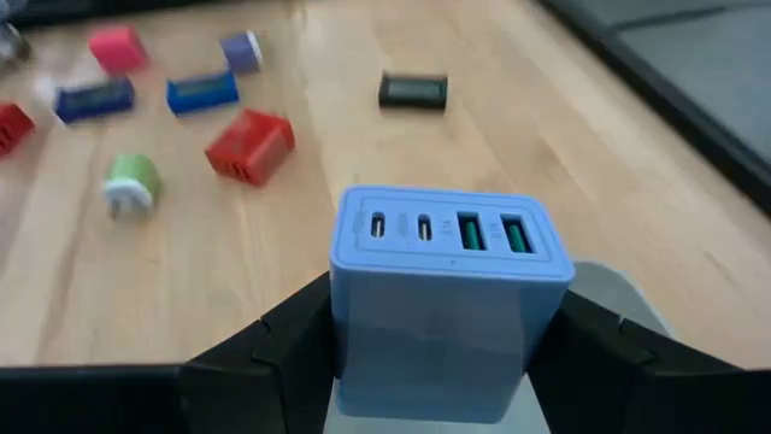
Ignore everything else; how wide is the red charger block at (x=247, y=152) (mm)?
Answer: 62 millimetres
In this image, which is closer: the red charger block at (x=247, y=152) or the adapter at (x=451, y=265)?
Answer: the adapter
